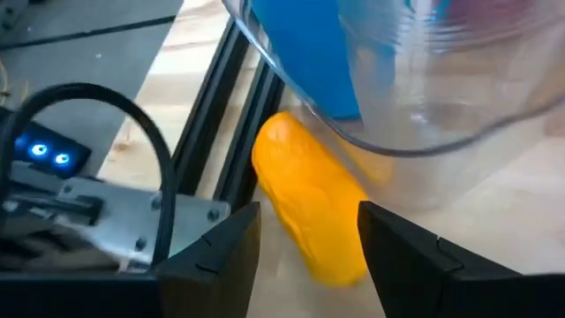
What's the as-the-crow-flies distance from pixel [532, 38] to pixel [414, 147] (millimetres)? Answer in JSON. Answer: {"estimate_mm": 106}
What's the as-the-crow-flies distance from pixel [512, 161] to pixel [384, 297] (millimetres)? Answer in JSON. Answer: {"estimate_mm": 136}
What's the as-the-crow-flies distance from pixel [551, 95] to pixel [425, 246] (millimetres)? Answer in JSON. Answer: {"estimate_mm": 173}
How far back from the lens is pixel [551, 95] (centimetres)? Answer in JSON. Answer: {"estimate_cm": 17.0}
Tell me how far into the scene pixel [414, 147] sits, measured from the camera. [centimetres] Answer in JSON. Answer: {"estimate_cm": 18.8}
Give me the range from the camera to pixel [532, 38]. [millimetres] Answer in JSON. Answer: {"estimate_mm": 186}
